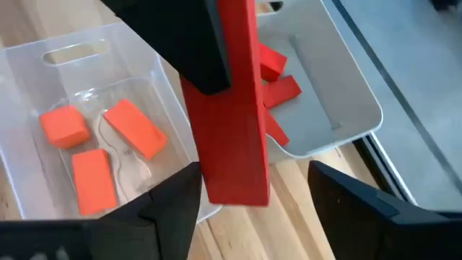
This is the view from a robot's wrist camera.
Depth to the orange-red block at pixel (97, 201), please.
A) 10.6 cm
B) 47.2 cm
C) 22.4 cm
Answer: C) 22.4 cm
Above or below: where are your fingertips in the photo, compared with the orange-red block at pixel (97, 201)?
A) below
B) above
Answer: B) above
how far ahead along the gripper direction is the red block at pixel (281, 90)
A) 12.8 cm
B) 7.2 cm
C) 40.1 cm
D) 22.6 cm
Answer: D) 22.6 cm
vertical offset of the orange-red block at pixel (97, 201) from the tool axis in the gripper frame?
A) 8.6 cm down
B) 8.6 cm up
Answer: A) 8.6 cm down
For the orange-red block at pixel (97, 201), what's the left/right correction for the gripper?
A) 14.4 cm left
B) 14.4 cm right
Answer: A) 14.4 cm left
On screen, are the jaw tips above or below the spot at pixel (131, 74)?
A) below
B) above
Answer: A) below
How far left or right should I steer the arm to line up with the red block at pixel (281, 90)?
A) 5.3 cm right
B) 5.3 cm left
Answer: A) 5.3 cm right
